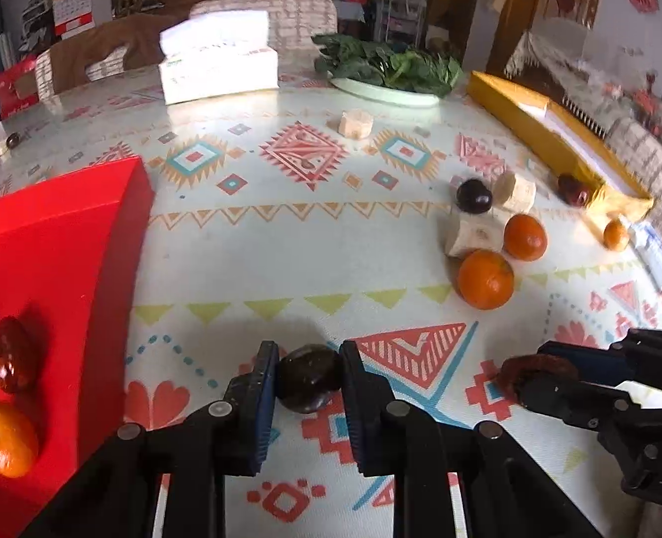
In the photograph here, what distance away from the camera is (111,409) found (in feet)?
0.31

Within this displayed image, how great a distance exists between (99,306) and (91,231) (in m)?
0.10

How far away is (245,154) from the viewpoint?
0.23 meters

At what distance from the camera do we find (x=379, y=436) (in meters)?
0.07

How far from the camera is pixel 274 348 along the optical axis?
11.5cm

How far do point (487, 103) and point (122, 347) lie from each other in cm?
53.3

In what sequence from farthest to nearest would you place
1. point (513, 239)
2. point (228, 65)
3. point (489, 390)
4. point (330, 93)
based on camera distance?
point (330, 93)
point (228, 65)
point (513, 239)
point (489, 390)

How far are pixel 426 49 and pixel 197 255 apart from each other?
3.94 m

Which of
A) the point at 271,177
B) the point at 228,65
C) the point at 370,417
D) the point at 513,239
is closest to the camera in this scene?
the point at 370,417

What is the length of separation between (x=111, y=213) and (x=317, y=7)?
836 mm

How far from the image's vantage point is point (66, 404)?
95mm

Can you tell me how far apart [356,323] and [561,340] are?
13.8 cm

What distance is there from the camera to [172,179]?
0.667 ft

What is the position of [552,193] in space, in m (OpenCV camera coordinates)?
(0.244, -0.082, 0.264)

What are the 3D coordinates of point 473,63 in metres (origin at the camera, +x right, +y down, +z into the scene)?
(1.428, -1.981, 2.243)

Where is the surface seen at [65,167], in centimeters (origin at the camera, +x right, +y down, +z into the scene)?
(-26.8, -10.6, 21.1)

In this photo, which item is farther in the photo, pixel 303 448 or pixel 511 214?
pixel 511 214

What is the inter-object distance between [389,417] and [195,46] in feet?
1.32

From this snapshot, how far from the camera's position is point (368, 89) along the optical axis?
317 mm

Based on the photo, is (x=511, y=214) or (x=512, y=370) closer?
(x=512, y=370)

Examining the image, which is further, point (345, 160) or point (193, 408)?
point (345, 160)

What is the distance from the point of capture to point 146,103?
302mm

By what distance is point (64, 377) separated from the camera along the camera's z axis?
10.2 cm
